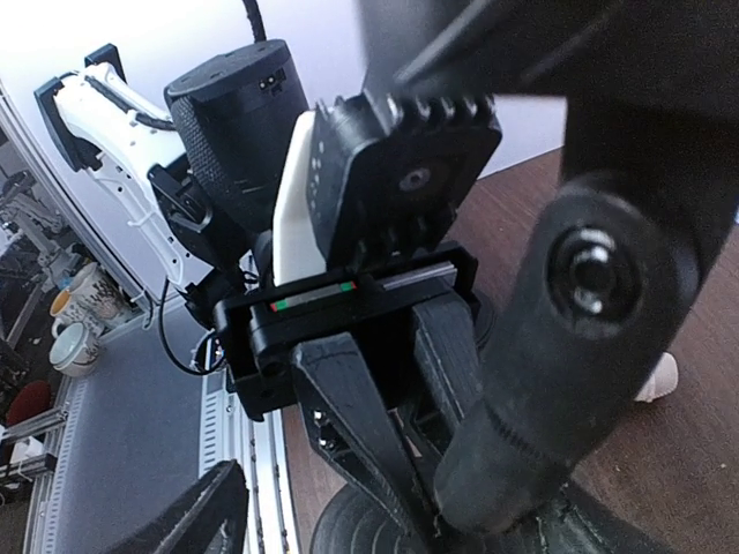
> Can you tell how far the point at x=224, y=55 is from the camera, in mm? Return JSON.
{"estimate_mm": 162}
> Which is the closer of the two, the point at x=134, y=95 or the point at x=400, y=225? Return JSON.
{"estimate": "point at x=400, y=225"}
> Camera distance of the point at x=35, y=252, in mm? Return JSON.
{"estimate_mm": 953}
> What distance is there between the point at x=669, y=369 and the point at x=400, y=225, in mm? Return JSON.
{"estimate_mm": 347}
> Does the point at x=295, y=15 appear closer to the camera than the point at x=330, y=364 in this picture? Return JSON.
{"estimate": false}
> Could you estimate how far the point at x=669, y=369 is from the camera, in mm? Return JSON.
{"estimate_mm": 288}
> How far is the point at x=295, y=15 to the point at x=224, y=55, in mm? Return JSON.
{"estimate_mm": 440}
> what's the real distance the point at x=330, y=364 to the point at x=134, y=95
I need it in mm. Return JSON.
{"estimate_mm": 291}
